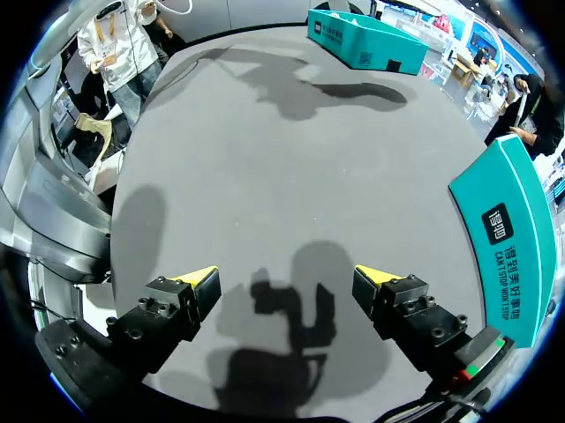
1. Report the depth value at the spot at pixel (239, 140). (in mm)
About 292 millimeters from the camera.
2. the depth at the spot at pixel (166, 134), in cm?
Roughly 31.5 centimeters.
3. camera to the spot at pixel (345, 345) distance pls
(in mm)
164 millimeters or so.
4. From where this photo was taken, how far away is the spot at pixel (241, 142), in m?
Approximately 0.290 meters.
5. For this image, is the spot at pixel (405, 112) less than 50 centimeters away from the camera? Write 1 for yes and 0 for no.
1
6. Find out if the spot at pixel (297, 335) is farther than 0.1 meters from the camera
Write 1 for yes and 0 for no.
1
